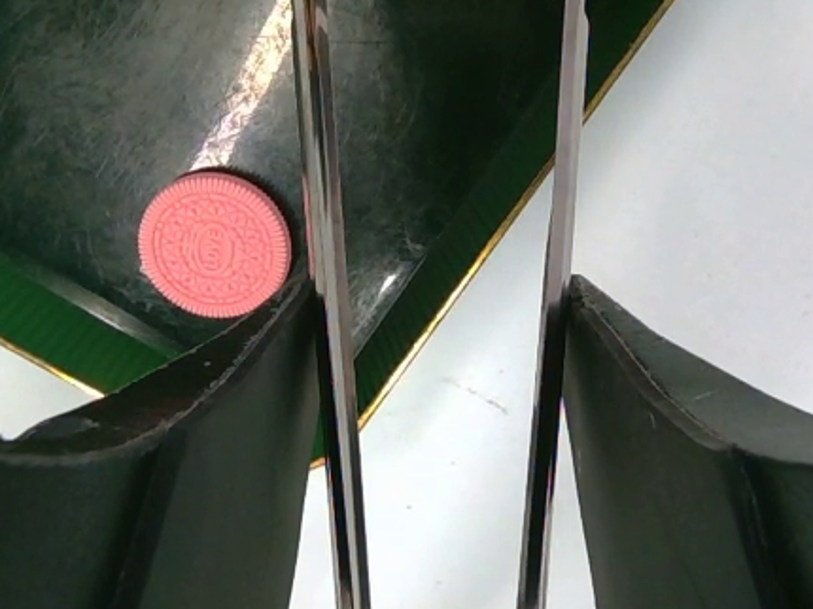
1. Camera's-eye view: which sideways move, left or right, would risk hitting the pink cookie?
Left
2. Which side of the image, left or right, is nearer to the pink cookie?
Left
